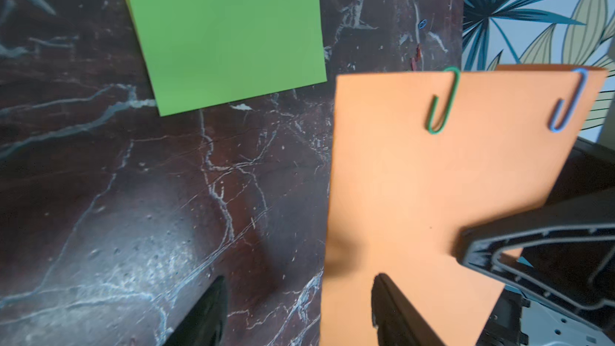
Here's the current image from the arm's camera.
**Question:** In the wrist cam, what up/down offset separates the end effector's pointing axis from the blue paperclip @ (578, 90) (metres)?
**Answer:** 0.064 m up

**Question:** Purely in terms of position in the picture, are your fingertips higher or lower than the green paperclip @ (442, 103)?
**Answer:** Lower

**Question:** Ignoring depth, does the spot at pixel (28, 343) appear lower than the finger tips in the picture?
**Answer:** Yep

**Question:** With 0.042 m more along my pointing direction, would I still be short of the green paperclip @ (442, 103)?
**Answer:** Nope

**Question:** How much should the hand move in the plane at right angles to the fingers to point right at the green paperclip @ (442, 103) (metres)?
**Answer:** 0.048 m to the right, 0.061 m up

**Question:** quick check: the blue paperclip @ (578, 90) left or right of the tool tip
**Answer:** Right

